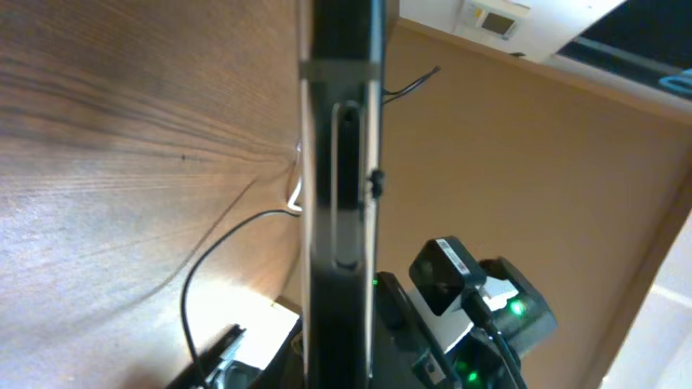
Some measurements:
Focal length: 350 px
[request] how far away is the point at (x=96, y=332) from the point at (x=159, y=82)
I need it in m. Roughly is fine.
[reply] ~0.19 m
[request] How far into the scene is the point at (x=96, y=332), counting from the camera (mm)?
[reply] ~255 mm
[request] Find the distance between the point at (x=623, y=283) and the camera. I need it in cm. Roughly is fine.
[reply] ~80 cm
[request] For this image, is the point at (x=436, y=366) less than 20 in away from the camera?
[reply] Yep
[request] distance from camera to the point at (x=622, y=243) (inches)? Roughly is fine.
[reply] ~31 in
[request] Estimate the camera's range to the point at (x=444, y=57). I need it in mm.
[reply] ~849 mm
